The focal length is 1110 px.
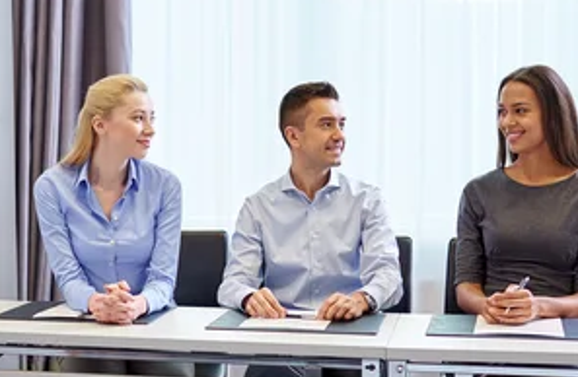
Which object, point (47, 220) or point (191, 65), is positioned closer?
point (47, 220)

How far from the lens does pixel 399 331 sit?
267 centimetres

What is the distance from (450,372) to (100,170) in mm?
1343

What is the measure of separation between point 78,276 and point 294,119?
81 cm

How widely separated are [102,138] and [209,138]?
112 centimetres

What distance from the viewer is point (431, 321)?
281cm

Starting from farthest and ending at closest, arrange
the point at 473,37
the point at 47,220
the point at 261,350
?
the point at 473,37 > the point at 47,220 > the point at 261,350

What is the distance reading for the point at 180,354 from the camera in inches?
102

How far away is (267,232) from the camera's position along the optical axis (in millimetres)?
3353

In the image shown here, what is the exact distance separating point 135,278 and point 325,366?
941mm

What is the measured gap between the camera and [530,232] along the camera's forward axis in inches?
123

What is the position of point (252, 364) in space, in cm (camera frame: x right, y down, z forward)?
(-9, 41, 256)

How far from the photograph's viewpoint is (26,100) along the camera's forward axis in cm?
429

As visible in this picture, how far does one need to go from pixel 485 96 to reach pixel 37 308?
76.1 inches

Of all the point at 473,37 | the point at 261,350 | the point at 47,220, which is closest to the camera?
the point at 261,350

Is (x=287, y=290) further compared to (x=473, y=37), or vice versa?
(x=473, y=37)

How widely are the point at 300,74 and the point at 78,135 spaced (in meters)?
1.22

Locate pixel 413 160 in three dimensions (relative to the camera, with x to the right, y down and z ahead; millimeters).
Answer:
(467, -105, 4213)

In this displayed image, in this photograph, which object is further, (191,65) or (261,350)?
(191,65)

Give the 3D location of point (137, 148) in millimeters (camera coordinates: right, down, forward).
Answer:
(-441, -116, 3231)

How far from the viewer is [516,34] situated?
4142mm

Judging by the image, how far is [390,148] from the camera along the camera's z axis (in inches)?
166

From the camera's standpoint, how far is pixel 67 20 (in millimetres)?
4327
